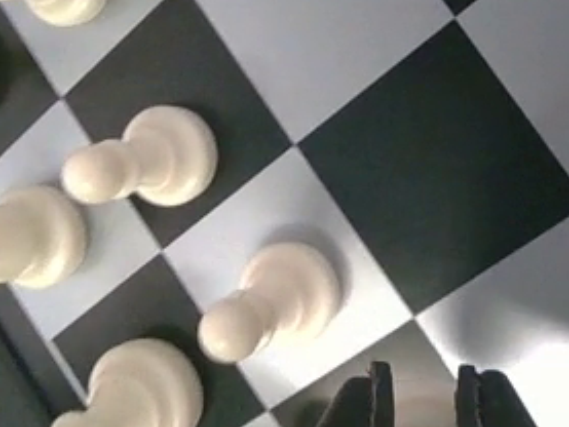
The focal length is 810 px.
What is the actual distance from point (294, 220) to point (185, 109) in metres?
0.02

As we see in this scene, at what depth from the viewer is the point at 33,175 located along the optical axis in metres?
0.15

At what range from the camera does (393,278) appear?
120mm

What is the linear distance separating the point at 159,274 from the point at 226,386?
0.02m

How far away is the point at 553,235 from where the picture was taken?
10.8 cm

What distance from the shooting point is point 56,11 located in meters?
0.13

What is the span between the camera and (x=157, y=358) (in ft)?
0.45

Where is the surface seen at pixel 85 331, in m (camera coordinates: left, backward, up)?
(0.034, -0.150, -0.020)

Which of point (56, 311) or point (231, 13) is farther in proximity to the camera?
point (56, 311)

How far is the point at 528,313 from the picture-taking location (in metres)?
0.11

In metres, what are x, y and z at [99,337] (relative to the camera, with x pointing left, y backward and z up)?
(0.032, -0.149, -0.021)

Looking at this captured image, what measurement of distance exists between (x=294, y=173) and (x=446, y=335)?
3.3 centimetres

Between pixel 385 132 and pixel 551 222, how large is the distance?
2.7cm

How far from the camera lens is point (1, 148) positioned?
0.493 feet

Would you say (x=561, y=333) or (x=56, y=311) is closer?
(x=561, y=333)

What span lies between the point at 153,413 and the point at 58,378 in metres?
0.03

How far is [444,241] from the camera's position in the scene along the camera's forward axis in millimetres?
115

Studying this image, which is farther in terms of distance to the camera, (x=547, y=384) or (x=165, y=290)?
(x=165, y=290)

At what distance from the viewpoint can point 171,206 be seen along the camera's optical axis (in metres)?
0.14

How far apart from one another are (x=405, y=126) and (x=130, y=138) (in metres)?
0.04

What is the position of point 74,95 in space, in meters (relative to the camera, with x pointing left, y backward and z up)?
(0.035, -0.140, 0.020)
